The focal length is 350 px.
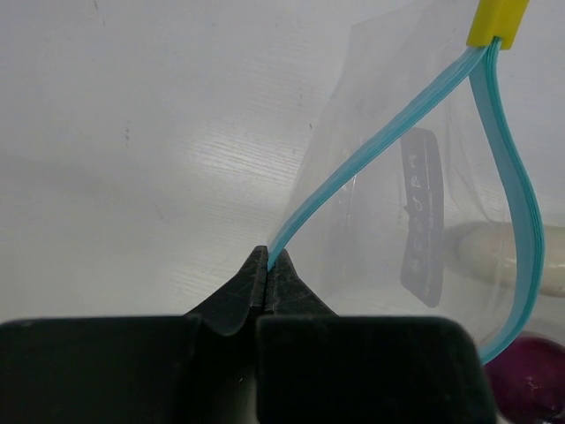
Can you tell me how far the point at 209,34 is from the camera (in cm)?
32.7

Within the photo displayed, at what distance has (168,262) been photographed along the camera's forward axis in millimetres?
343

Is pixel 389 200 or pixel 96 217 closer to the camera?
pixel 389 200

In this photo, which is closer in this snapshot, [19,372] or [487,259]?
[19,372]

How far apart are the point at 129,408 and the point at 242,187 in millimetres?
307

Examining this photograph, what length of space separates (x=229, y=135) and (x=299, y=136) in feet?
0.22

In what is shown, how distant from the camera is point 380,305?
32.7 centimetres

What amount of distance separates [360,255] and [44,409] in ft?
1.01

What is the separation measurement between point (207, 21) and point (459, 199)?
28.9 cm

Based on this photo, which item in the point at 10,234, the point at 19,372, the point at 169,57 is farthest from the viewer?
the point at 10,234

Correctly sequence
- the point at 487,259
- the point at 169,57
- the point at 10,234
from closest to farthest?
1. the point at 487,259
2. the point at 169,57
3. the point at 10,234

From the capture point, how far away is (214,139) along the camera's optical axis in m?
0.33

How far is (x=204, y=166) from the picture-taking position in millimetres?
334

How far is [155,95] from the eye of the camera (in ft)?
1.10

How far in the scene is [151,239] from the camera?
1.125 feet

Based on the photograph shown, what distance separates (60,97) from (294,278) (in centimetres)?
35.7

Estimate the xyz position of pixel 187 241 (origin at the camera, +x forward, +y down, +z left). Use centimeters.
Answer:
(34.0, 2.4, 9.6)

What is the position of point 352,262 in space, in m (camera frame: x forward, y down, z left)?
(0.325, 0.043, -0.064)

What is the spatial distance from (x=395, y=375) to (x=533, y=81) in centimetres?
37.1

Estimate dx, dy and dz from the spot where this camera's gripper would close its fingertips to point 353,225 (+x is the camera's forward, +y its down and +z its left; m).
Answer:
(0.172, -0.008, -0.069)

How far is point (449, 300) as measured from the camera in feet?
1.05

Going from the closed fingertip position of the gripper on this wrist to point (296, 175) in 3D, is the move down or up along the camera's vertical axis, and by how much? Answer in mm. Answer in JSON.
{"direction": "up", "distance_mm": 56}

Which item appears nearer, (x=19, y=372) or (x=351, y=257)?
(x=19, y=372)

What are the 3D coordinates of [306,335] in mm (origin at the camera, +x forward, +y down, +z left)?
(33, 11, -2)

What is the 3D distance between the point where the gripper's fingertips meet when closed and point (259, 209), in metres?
0.18

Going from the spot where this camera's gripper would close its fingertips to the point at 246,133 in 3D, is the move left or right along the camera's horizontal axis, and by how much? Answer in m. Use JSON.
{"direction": "left", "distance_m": 0.031}

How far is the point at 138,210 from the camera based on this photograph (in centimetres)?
34.3
